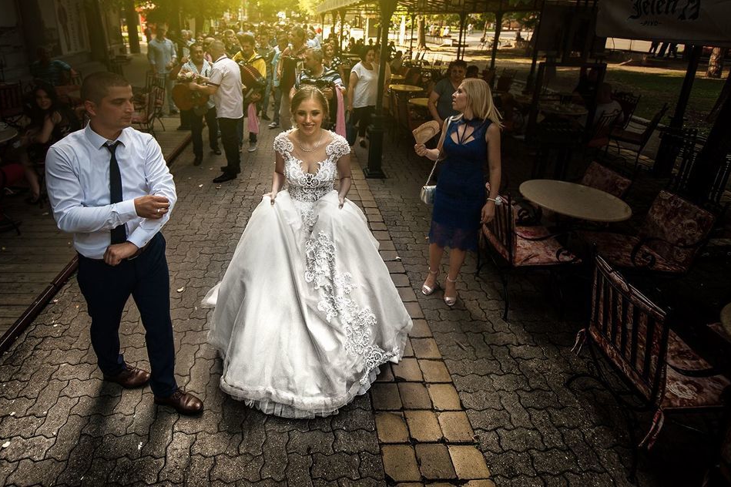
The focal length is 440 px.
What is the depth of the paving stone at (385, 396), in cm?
351.4
